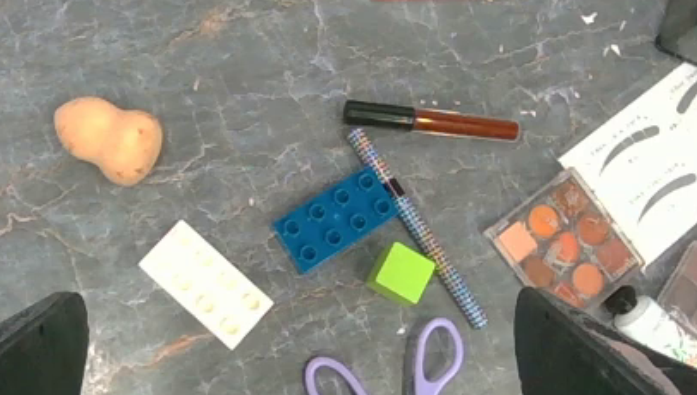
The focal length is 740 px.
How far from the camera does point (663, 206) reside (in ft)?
1.471

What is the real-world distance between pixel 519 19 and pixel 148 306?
276mm

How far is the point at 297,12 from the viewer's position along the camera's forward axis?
428 mm

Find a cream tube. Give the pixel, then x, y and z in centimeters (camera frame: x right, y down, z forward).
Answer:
[658,327], at (16.7, 7.1, 40.9)

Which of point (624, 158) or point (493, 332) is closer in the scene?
point (493, 332)

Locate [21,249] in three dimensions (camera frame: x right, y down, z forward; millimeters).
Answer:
(-168, 27, 369)

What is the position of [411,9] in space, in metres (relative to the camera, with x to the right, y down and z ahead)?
(0.036, -0.111, 0.444)

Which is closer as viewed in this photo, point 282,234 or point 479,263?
point 282,234

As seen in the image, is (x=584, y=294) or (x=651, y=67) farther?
(x=651, y=67)

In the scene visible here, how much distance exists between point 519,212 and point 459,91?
78 mm

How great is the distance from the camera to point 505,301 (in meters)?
0.417

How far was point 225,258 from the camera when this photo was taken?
39.0 centimetres

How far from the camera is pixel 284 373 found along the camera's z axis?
38.4 cm

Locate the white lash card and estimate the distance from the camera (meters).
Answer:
(685, 153), 0.459 meters

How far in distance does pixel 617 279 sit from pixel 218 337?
227 mm

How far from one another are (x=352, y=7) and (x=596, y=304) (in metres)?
0.220

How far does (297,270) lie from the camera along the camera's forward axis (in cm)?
39.4

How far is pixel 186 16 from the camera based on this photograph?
0.414 m

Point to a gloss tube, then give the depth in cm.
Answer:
[430,117], 41.9 cm

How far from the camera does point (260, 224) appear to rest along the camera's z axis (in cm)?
39.8

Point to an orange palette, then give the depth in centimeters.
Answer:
(565, 239), 42.6 centimeters
